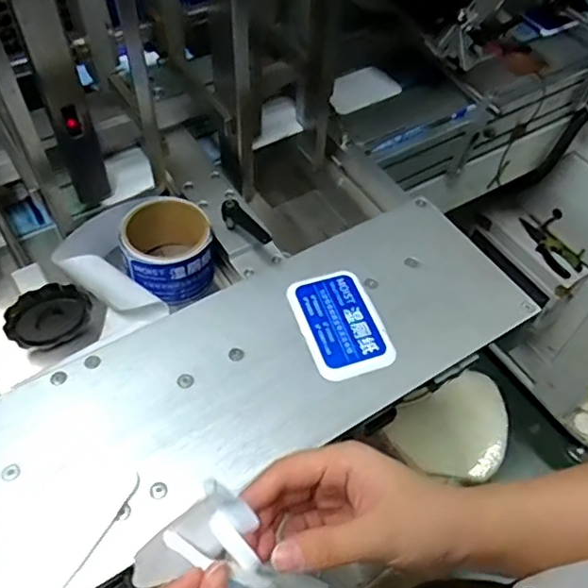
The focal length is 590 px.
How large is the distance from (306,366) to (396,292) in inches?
4.88

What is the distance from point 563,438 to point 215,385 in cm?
121.3

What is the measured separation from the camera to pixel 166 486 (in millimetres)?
459

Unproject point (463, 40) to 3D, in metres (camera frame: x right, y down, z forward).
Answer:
(0.209, -0.312, 0.735)

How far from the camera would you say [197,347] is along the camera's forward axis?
1.744ft

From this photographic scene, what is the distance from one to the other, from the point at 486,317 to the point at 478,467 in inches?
28.38

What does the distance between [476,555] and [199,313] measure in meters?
0.328

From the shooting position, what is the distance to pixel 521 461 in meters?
1.439

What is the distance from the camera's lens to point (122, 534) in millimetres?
436

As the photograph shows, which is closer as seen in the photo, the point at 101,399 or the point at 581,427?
the point at 101,399

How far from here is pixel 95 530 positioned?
435 mm

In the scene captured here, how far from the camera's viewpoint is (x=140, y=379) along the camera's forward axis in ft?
1.676

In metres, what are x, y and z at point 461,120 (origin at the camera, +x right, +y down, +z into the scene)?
(0.225, -0.234, 0.802)

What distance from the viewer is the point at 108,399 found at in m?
0.498

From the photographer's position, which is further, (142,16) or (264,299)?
(142,16)

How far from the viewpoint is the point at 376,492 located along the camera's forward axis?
0.317 meters

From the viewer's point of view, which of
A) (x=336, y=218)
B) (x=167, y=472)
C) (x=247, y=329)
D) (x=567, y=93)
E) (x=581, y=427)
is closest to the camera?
(x=167, y=472)

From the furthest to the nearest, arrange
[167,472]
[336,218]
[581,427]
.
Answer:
[581,427]
[336,218]
[167,472]

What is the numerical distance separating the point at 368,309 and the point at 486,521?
0.257 meters

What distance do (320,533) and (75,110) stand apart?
481 millimetres

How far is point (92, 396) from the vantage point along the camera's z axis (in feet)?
1.638

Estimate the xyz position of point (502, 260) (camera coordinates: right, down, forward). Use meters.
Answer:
(0.429, -0.069, 1.217)

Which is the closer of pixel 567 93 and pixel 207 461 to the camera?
pixel 207 461
